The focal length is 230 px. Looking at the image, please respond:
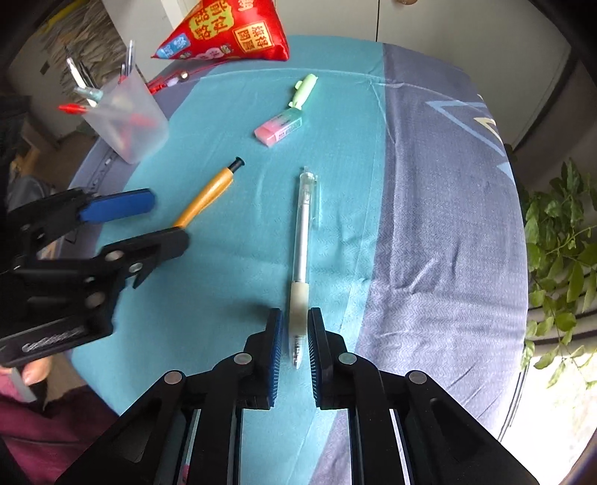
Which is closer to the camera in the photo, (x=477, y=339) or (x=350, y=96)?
(x=477, y=339)

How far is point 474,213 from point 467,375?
12.5 cm

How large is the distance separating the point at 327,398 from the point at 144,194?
0.171 meters

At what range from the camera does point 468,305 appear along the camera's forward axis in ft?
0.402

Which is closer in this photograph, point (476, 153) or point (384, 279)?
point (384, 279)

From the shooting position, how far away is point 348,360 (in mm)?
78

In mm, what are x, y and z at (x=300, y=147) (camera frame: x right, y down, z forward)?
(4, -89, 177)

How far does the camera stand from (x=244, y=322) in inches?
5.41

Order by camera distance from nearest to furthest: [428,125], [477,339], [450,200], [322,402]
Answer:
[322,402], [477,339], [450,200], [428,125]

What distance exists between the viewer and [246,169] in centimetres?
17.5

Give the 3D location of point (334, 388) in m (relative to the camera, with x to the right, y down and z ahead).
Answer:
(0.013, 0.047, 0.070)

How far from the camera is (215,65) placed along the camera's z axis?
25.9cm

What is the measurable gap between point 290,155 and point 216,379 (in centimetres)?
16.6

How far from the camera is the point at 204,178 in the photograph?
0.585ft

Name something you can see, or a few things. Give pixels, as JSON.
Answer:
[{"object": "clear pen", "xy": [304, 239]}]

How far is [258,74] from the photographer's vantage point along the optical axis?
8.93 inches

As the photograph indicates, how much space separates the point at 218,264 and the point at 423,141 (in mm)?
202

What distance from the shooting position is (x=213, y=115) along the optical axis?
20.9 centimetres
